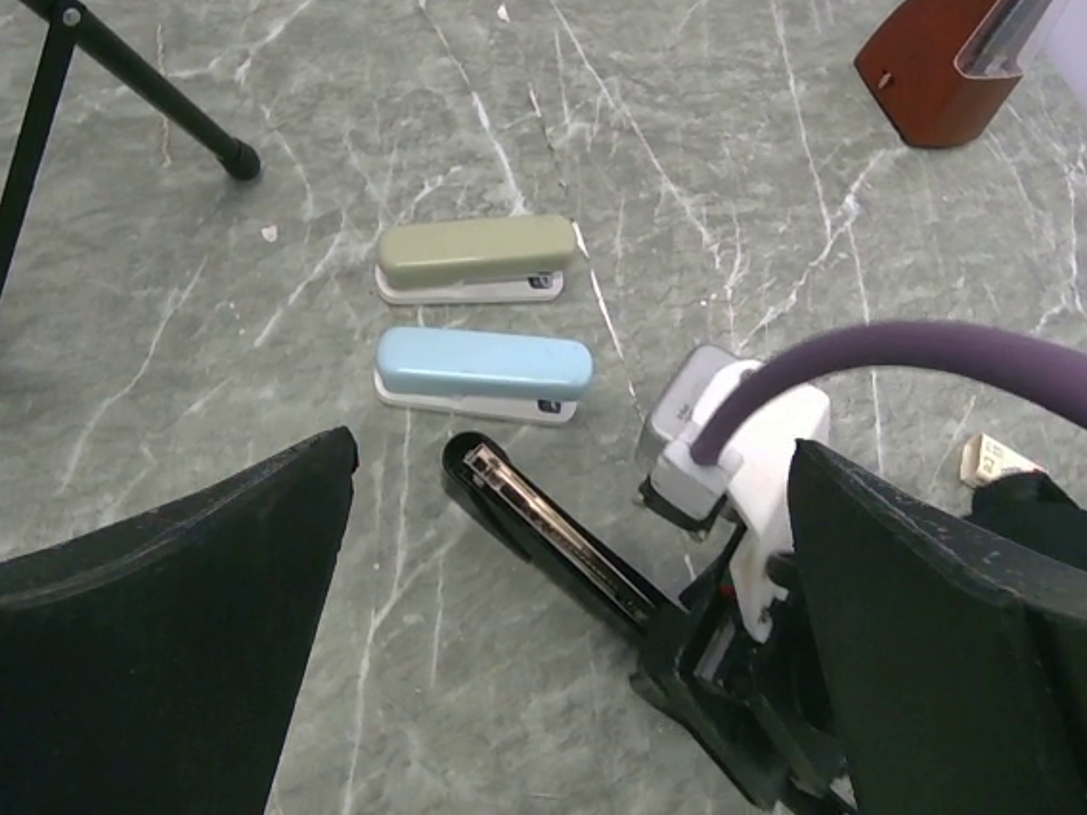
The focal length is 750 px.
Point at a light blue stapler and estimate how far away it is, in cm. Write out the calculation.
Position in the image: (483, 372)
Edges: (376, 365), (588, 384)
Apparent size = √((588 - 376)² + (384 - 365)²) = 213 px
Actual size ≈ 10.1 cm
Depth = focal length × actual size / apparent size = 750 × 10.1 / 213 = 35.6 cm
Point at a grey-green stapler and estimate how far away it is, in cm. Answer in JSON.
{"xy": [473, 257], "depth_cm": 38.7}
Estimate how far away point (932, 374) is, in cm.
51.6
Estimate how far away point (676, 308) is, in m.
0.470
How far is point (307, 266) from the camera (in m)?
0.402
